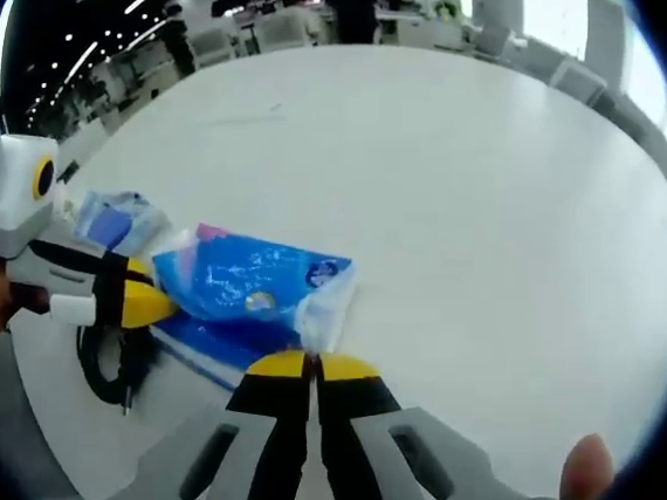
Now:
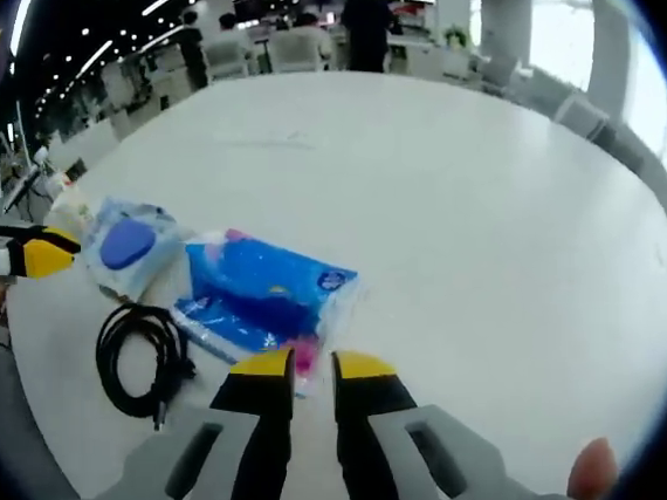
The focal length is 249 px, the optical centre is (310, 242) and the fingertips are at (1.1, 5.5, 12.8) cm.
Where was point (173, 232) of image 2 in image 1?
[146, 216]
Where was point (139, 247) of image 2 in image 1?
[116, 235]
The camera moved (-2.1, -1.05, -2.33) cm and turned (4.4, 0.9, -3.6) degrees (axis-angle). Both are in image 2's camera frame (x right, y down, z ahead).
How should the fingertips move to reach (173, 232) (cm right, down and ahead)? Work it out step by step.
In image 1: (146, 216)
Lens distortion: too large to triangulate
Estimated depth ≈ 25.3 cm
Right of the camera ≈ -15.6 cm
Down from the camera ≈ -1.2 cm
From the fingertips = (right, down, depth) − fingertips = (-15.6, -1.2, 25.3) − (1.1, 5.5, 12.8) = (-16.7, -6.7, 12.5) cm
Between the fingers? no
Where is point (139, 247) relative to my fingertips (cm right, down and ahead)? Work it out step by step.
In image 1: (116, 235)
Lens distortion: too large to triangulate
Estimated depth ≈ 24.3 cm
Right of the camera ≈ -20.1 cm
Down from the camera ≈ 0.6 cm
From the fingertips = (right, down, depth) − fingertips = (-20.1, 0.6, 24.3) − (1.1, 5.5, 12.8) = (-21.2, -4.9, 11.5) cm
Between the fingers? no
